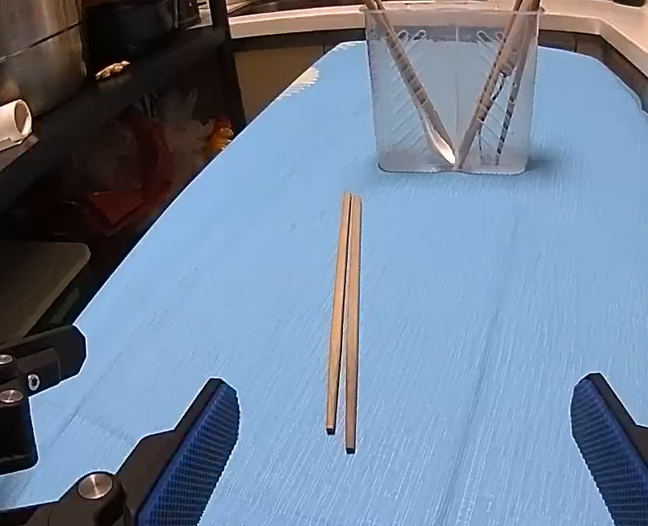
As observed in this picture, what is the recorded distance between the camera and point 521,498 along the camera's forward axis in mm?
195

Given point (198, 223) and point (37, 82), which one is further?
point (37, 82)

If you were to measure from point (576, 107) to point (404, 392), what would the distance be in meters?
0.463

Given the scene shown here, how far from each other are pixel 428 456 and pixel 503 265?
0.158 metres

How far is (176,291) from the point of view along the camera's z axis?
35.6 centimetres

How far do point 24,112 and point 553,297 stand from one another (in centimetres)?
66.9

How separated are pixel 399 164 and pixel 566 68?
0.402 meters

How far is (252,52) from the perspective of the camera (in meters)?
1.053

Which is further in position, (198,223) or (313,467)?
(198,223)

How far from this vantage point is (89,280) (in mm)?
731

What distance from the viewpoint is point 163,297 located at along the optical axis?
1.159 ft

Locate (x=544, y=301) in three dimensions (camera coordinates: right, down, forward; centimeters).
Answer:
(13.9, 2.5, 29.3)

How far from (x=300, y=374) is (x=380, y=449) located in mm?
68

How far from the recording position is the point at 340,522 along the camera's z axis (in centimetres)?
20.3

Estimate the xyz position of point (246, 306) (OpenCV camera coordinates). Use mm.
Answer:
(-53, 29, 334)

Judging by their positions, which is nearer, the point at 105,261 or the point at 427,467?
the point at 427,467

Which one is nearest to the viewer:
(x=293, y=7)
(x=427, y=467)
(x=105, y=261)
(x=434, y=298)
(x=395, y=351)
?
(x=427, y=467)

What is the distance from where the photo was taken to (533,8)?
34.2 centimetres

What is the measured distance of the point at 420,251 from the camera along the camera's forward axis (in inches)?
13.95

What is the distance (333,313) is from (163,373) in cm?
11.5

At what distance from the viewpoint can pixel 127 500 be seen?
0.076m

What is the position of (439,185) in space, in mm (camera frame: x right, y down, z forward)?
(101, -68, 425)

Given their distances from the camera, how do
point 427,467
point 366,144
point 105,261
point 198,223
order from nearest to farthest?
point 427,467
point 198,223
point 366,144
point 105,261
